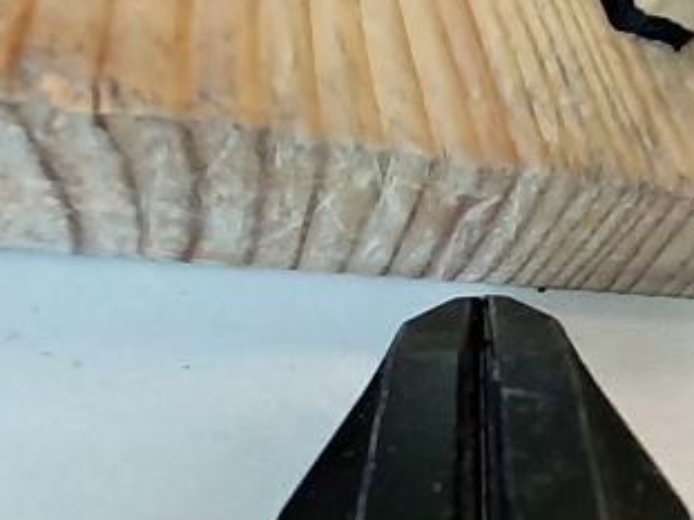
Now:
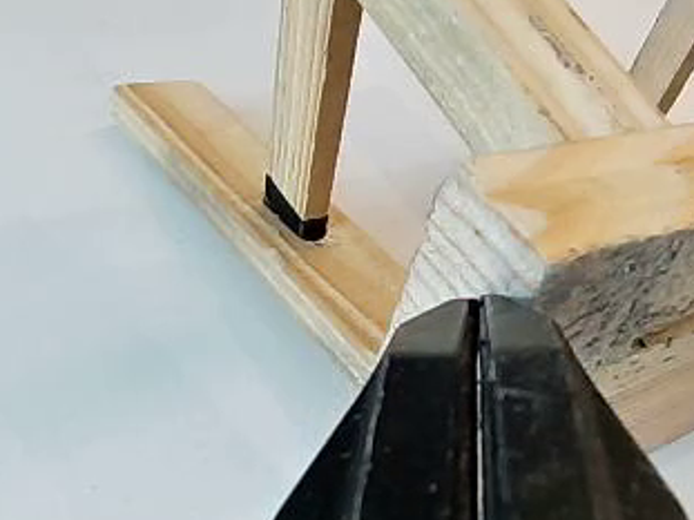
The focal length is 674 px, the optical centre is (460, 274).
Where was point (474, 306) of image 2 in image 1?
on the gripper
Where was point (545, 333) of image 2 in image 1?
on the gripper
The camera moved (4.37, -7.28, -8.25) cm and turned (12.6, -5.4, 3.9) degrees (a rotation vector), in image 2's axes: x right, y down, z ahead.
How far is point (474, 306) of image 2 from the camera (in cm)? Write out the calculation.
Same point in image 1: it moves with the camera, so can't triangulate
Depth by eye ≈ 9.6 cm
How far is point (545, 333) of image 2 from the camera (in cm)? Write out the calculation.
Same point in image 1: it moves with the camera, so can't triangulate
Depth by eye ≈ 8.3 cm
